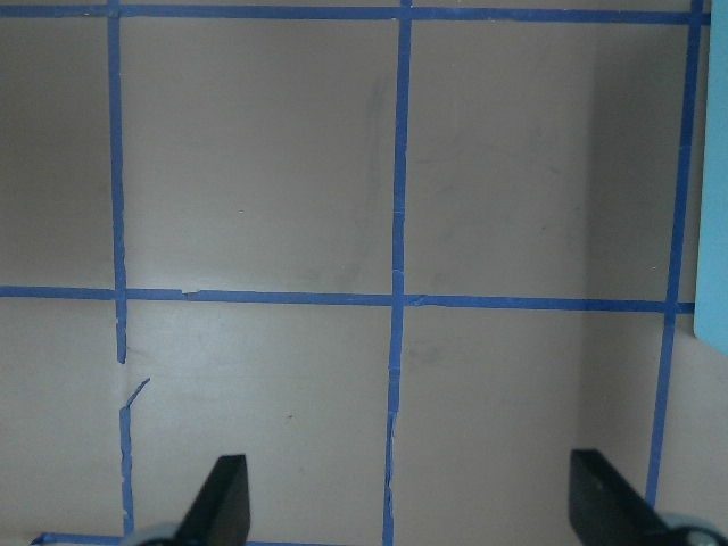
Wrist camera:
What's the camera depth reading for pixel (138, 521), in cm?
50 cm
What's the camera depth reading for pixel (648, 380), in cm?
47 cm
What's the camera depth reading for pixel (560, 134), in cm?
44 cm
What's the camera depth reading for pixel (113, 360), in cm?
48 cm
What's the camera depth reading for pixel (710, 216), in cm?
44 cm
What's the camera depth reading for pixel (481, 468), in cm?
49 cm
